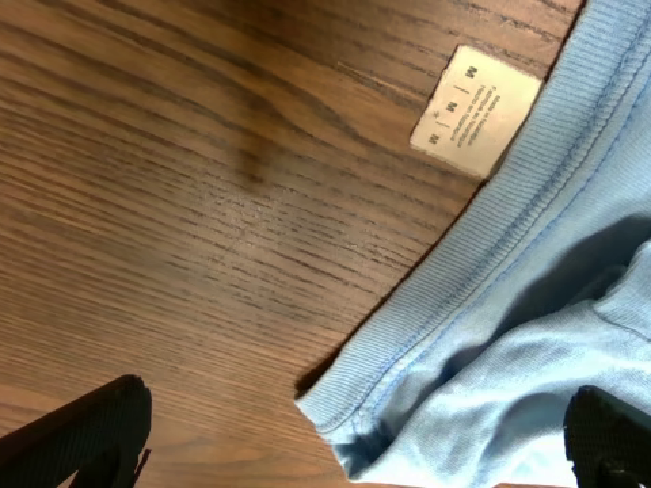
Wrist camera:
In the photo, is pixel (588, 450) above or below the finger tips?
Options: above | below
below
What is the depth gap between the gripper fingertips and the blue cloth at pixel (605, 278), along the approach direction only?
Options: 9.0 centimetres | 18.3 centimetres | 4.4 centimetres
4.4 centimetres
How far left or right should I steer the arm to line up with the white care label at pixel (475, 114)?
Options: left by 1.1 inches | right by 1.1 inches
right by 1.1 inches
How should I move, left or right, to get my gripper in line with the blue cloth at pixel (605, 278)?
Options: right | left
right
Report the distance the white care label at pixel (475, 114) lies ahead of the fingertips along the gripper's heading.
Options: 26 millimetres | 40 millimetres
40 millimetres
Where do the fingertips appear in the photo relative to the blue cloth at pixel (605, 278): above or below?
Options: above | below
below
